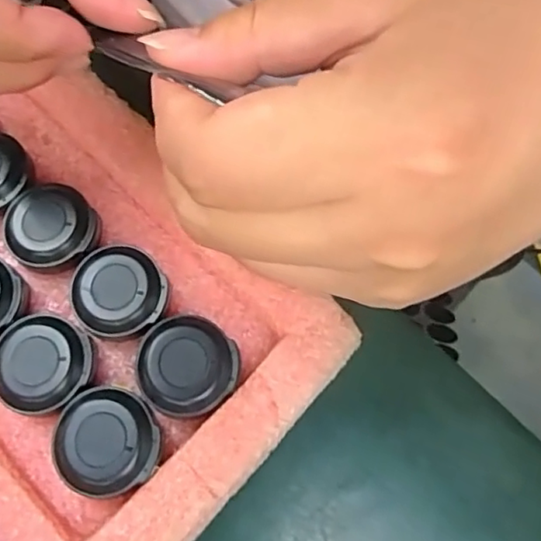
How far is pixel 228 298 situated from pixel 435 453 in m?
0.079

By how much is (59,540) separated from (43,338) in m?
0.055

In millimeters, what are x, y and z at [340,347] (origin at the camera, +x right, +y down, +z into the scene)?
(20, 22, 188)

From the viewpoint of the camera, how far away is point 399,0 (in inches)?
5.06

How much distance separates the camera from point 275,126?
0.110 metres

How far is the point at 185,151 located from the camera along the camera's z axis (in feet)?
0.391

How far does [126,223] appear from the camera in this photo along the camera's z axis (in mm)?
208

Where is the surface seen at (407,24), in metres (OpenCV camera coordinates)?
(0.027, -0.050, 0.120)

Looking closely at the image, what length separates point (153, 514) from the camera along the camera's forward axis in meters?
0.170

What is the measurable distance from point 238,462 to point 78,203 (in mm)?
96

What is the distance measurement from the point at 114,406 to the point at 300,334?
0.193ft

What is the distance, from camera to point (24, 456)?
18.3 cm

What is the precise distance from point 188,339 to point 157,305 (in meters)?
0.015

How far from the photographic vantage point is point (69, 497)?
0.591 feet

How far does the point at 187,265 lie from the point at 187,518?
0.250 ft

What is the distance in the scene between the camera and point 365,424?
0.205 m

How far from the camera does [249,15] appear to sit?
132 mm

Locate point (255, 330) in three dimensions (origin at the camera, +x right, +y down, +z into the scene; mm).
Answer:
(-6, 18, 198)
